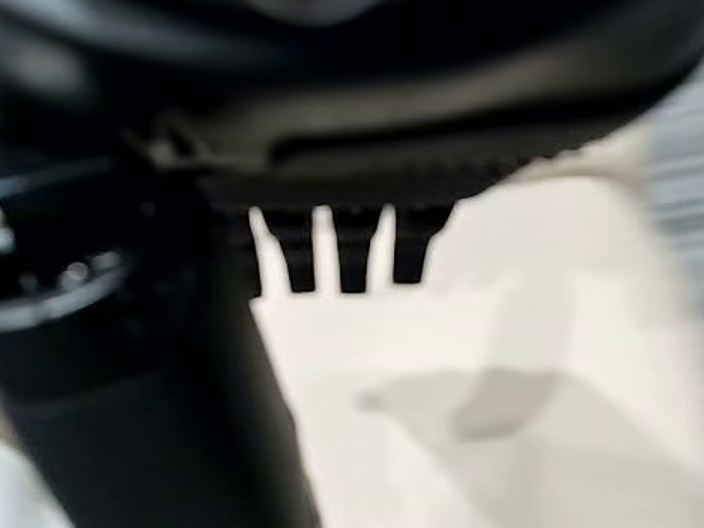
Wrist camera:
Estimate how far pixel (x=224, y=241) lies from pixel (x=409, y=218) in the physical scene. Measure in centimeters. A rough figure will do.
roughly 5 cm
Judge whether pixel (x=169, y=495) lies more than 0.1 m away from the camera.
no
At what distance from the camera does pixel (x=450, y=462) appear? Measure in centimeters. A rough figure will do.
roughly 24 cm
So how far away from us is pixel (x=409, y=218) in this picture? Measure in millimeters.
roughly 115 mm
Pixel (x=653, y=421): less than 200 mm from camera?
no
